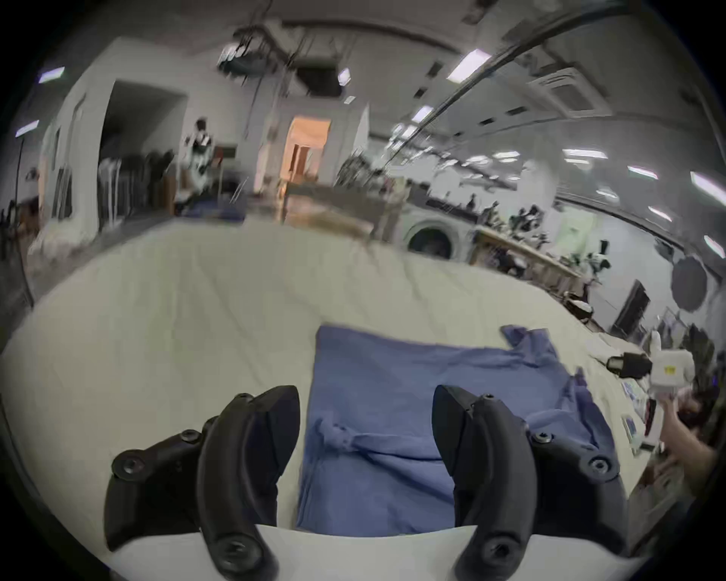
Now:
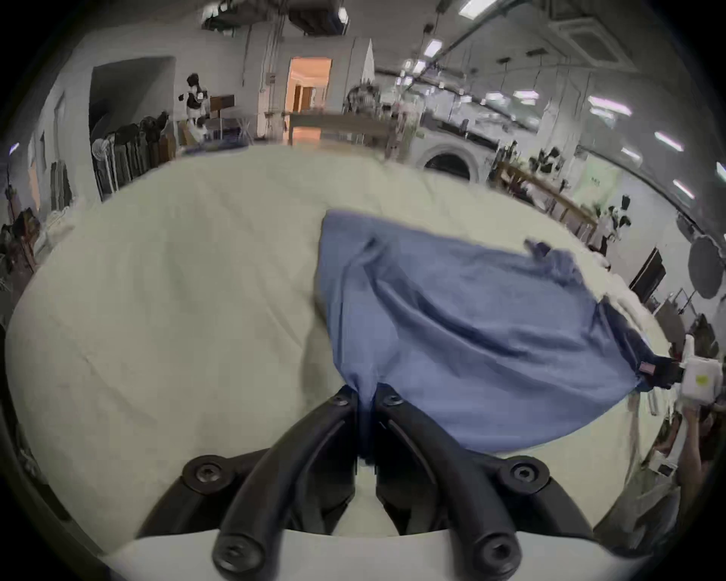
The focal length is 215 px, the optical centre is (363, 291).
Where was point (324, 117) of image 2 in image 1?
[318, 190]
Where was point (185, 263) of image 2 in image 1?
[190, 370]
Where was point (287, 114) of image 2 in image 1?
[284, 181]
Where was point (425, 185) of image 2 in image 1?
[409, 276]
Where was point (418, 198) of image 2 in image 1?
[402, 295]
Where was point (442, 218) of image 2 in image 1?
[424, 319]
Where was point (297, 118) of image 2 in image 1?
[292, 188]
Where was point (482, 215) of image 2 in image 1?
[462, 305]
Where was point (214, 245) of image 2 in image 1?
[216, 354]
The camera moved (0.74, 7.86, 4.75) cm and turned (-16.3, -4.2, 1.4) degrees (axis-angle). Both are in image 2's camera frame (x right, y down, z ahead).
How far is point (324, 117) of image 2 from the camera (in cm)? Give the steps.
In image 1: (318, 190)
Lens distortion: too large to triangulate
Depth ≈ 110.4 cm
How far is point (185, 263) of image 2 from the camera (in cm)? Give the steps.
In image 1: (190, 370)
Lens distortion: too large to triangulate
Depth ≈ 20.6 cm
